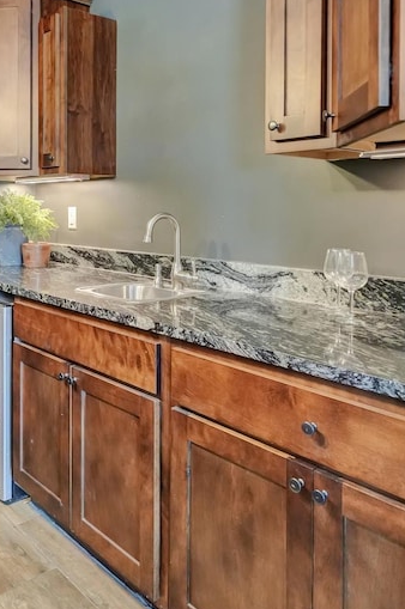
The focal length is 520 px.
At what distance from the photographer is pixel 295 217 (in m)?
1.91

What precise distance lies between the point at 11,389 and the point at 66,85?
144cm

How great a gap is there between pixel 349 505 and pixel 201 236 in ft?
4.31

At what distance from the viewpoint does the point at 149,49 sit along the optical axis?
232cm

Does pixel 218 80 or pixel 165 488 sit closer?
pixel 165 488

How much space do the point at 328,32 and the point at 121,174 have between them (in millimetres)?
1387

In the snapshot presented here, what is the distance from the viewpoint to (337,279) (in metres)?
1.46

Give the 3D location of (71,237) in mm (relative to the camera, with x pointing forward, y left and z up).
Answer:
(2901, 765, 397)

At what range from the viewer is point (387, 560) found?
1.09 metres

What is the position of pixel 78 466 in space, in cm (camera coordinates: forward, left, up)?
(182, 43, -54)

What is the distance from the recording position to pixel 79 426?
1.79 m

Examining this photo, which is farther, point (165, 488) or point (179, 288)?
point (179, 288)

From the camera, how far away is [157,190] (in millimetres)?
2379

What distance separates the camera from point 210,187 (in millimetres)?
2161

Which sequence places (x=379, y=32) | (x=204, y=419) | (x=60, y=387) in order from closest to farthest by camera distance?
(x=379, y=32)
(x=204, y=419)
(x=60, y=387)

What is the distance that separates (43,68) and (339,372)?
2162mm

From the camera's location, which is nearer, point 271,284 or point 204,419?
point 204,419

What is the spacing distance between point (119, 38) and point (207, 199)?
1038 millimetres

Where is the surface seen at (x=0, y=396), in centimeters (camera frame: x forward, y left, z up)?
(210, 83, -37)

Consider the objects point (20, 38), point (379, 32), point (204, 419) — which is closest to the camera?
point (379, 32)

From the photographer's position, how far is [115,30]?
8.02 feet

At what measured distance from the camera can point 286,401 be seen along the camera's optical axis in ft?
3.94

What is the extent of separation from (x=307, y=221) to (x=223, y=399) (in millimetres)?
827
